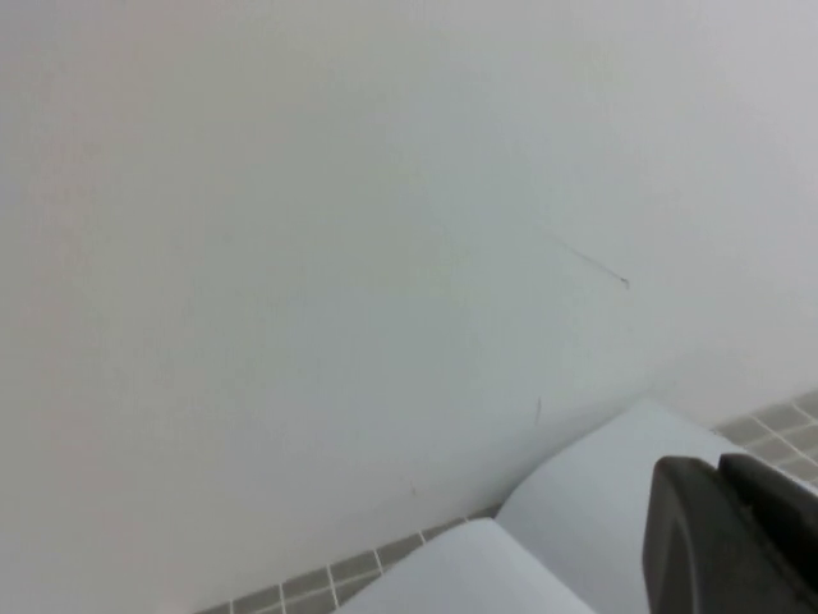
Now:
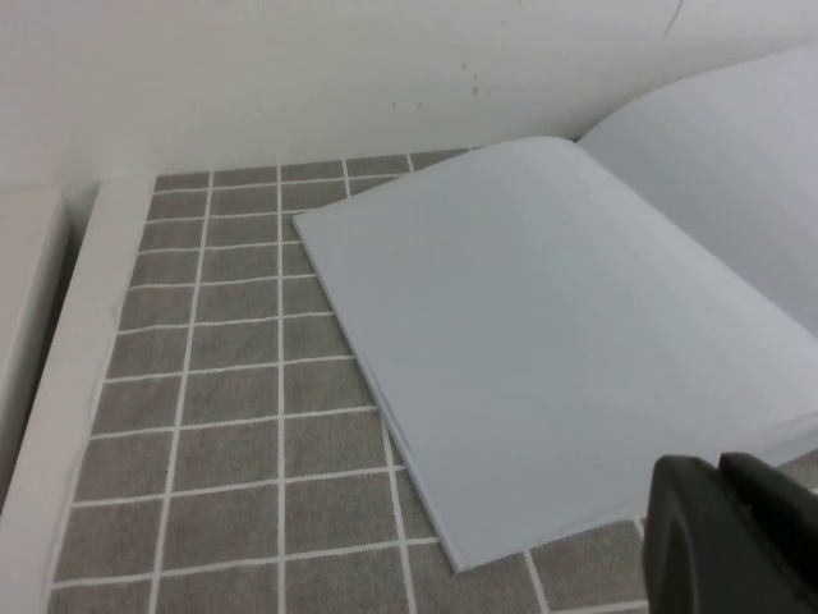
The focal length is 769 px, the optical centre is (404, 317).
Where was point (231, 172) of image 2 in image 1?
[246, 598]
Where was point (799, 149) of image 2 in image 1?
[642, 511]
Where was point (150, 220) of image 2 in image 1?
out of view
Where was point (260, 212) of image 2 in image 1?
out of view
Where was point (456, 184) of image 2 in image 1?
[414, 581]
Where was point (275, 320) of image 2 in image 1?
out of view
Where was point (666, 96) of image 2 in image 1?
[549, 473]
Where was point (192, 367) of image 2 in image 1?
out of view
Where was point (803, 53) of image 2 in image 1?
[636, 419]
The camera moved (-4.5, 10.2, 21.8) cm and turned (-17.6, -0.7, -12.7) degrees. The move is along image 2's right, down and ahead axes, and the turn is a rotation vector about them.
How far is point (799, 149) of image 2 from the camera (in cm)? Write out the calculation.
Same point in image 1: (642, 511)
Lens distortion: small
Without the rotation = (642, 511) rotated by (17.6, 0.7, 12.7) degrees = (622, 320)
Disparity in x = 622 - 799 = -177 px
Pixels from centre = 622 - 404 = 218 px
Depth = (focal length · move right - pixels from centre · move ahead) / disparity = (769 · (-4.5) - 218 · 21.8) / (-177) = (-3460.5 - 4752.4) / (-177) = -8212.9 / (-177) = 46.4 cm
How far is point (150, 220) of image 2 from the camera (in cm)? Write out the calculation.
Same point in image 1: out of view, so can't triangulate
Estimated depth ≈ 51.8 cm
